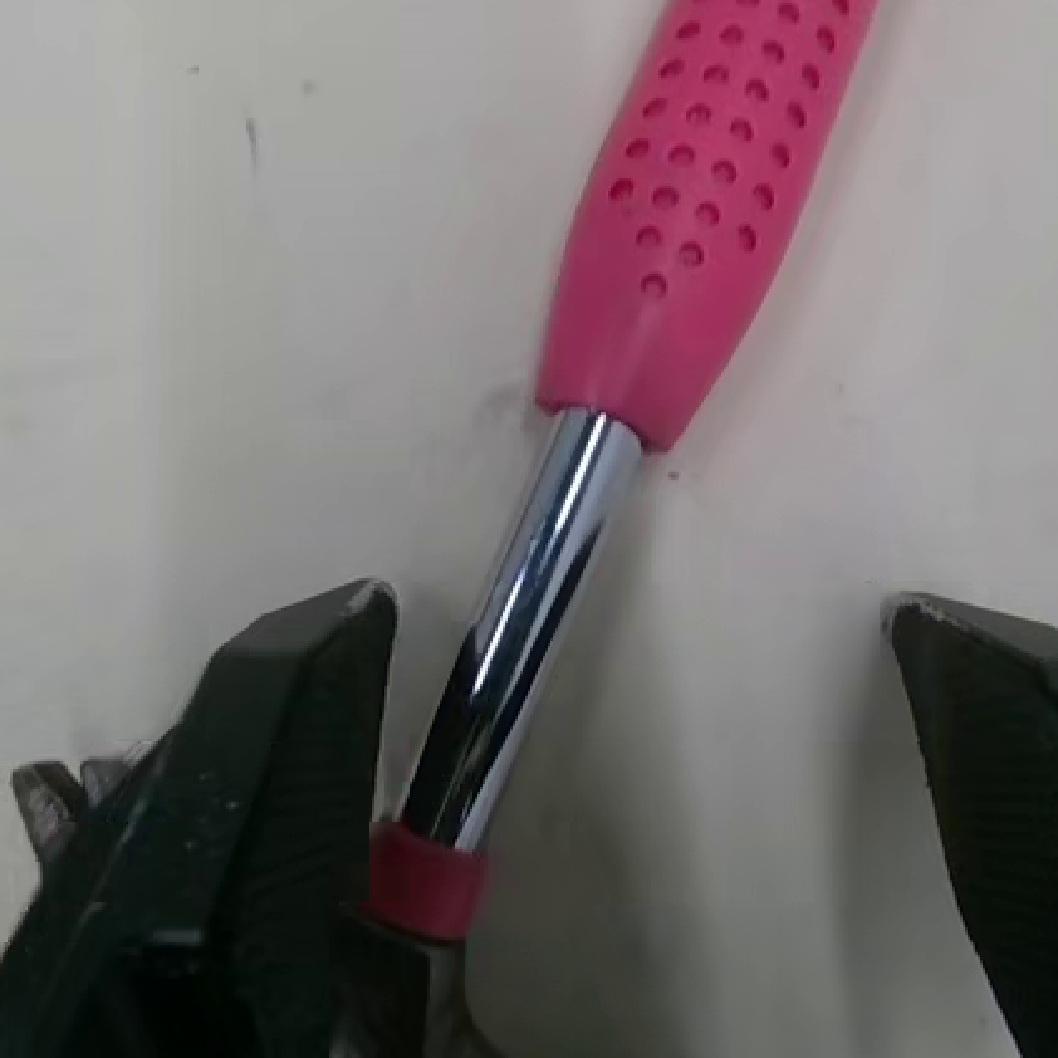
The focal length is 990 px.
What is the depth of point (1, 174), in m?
0.123
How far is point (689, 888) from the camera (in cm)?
10.2
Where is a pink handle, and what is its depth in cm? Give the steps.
Location: (689, 207)
Endpoints: (612, 131), (802, 204)
Size in the image = √((802 - 612)² + (204 - 131)²) = 204 px
Actual size ≈ 2.2 cm
Depth = focal length × actual size / size in the image = 990 × 2.2 / 204 = 10.7 cm
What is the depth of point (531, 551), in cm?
10.0
